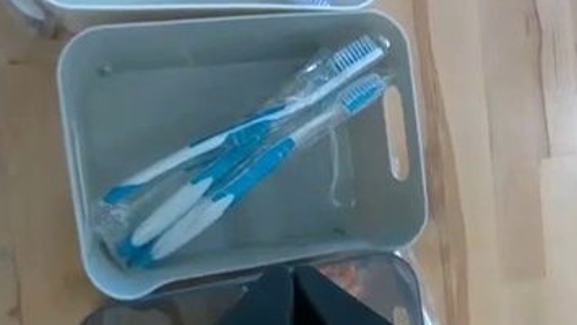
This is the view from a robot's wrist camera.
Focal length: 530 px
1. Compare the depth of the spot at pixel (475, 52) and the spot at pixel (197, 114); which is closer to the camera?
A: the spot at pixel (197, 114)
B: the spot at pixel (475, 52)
A
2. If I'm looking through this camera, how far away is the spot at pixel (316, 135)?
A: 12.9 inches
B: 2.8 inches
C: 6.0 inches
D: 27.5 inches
A
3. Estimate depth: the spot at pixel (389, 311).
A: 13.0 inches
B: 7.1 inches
A
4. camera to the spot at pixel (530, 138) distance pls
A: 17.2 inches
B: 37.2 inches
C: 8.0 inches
A
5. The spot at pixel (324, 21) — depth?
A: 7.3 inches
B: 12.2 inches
B
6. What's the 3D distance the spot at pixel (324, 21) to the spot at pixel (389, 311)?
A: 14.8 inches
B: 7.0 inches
B
